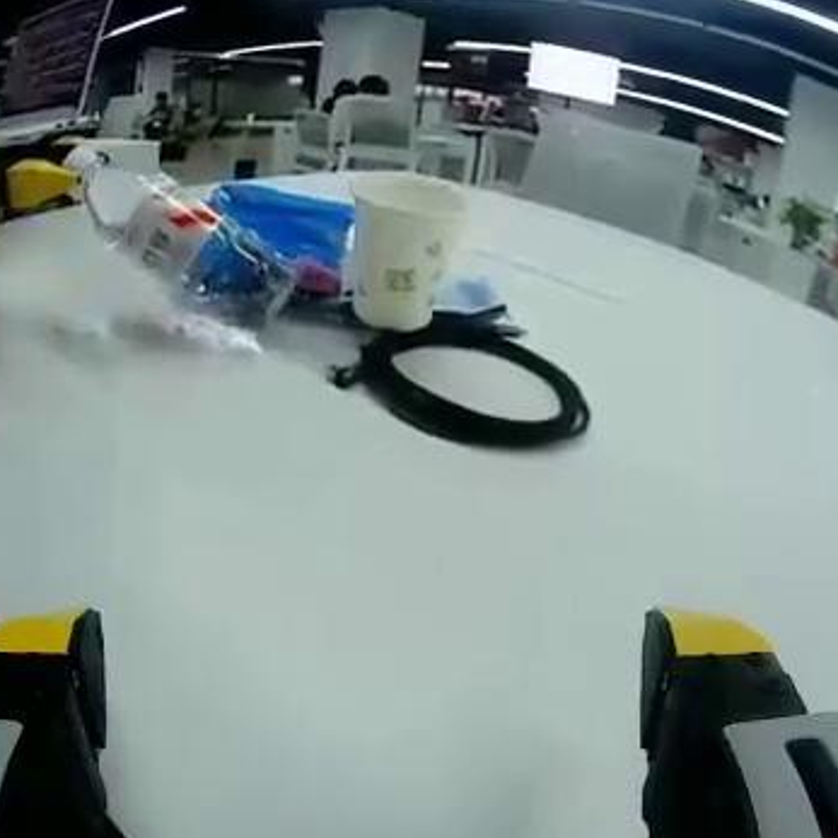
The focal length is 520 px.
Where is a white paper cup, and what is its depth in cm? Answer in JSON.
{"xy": [409, 213], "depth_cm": 27.4}
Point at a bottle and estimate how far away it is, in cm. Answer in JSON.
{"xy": [206, 259], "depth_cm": 29.4}
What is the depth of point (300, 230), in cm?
37.5
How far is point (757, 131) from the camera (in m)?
3.396
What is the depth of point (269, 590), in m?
0.171
